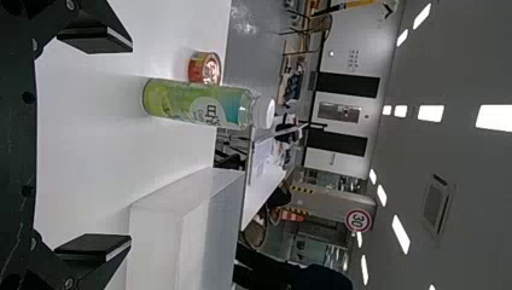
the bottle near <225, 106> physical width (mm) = 50
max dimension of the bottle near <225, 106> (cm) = 18.0
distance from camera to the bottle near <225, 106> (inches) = 12.8
